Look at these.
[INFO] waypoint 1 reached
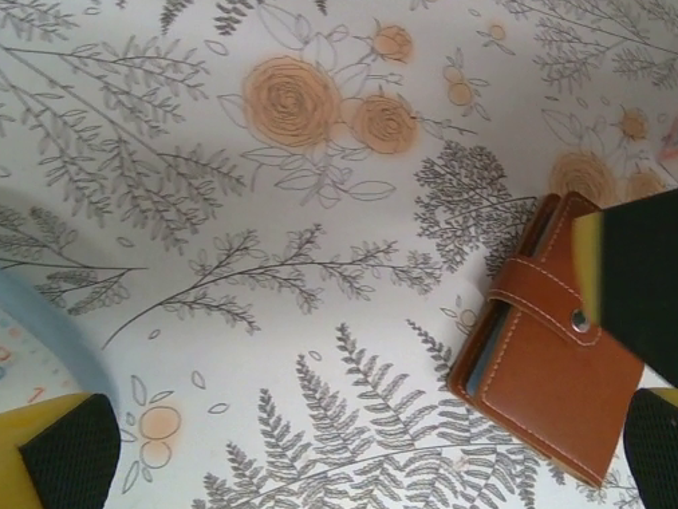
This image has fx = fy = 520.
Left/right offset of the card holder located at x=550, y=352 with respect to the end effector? right 73 mm
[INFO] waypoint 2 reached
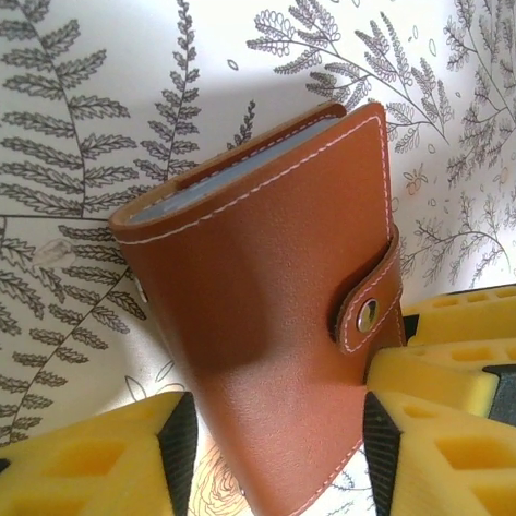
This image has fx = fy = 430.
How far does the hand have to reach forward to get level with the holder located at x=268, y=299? about 12 mm
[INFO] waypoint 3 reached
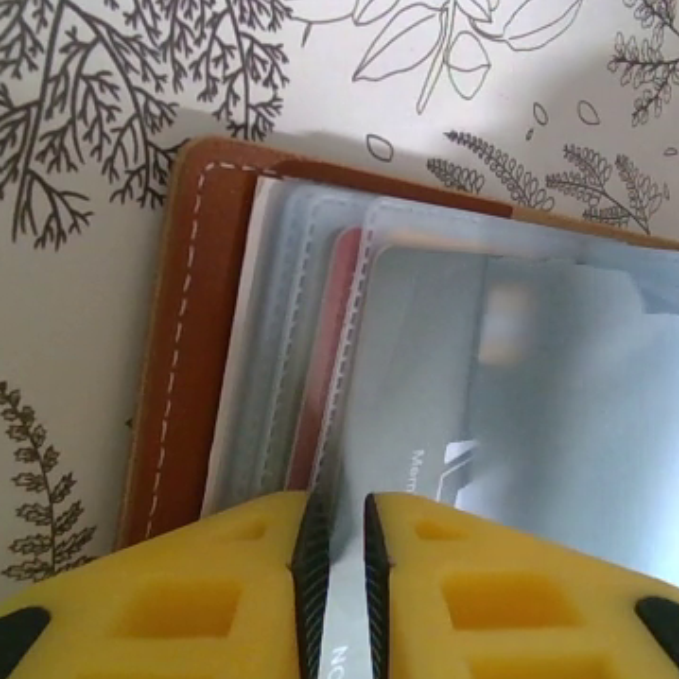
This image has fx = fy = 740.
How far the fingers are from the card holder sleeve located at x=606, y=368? about 50 mm
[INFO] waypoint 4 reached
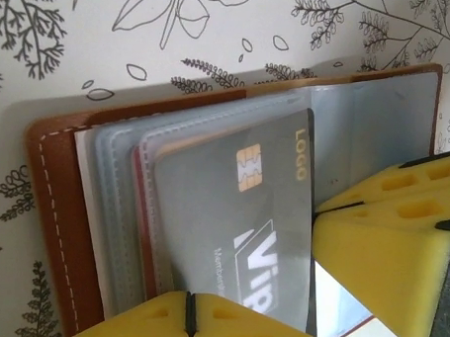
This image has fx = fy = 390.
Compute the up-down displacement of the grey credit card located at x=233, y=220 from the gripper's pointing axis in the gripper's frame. up 17 mm
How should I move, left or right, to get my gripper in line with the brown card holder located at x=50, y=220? left
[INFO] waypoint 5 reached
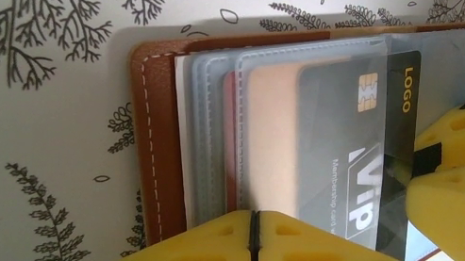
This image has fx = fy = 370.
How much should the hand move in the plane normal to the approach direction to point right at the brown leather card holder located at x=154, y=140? left 23 mm, then up 26 mm
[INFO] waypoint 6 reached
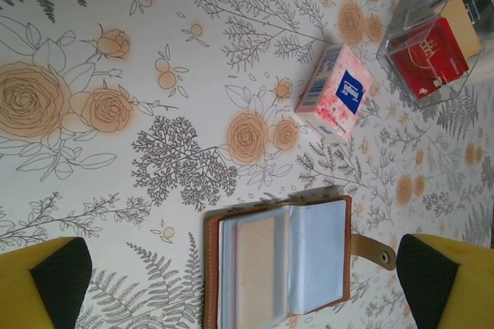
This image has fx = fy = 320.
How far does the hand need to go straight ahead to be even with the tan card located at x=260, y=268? about 108 mm
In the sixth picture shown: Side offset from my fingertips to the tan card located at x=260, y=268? right 16 mm
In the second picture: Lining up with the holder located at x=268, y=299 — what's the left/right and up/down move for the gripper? left 3 mm, then up 21 mm
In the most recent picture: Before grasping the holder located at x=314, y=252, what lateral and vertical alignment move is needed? right 67 mm, then down 145 mm
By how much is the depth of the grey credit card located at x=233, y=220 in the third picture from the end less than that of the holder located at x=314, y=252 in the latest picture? 181 mm
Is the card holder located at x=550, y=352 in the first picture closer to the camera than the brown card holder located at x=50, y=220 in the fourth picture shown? no
